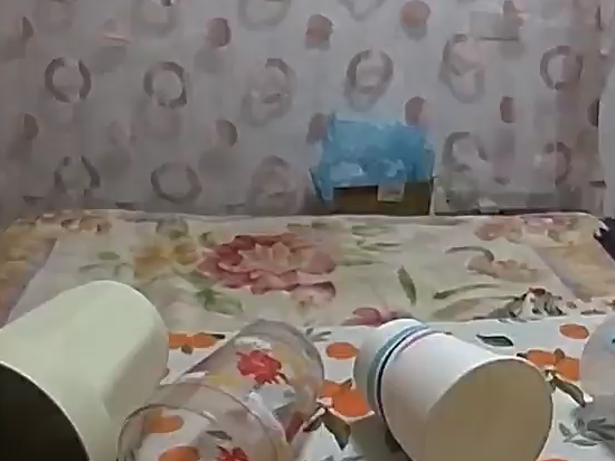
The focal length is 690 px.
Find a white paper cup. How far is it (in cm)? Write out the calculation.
Location: (469, 411)
Edge pixels: (398, 442), (517, 358)
Apparent size = √((517 − 398)² + (442 − 358)²) = 146 px
True size ≈ 6.2 cm
Depth = focal length × true size / apparent size = 690 × 6.2 / 146 = 29.3 cm
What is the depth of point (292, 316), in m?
1.10
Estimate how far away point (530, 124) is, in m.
2.18
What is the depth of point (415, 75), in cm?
211.9
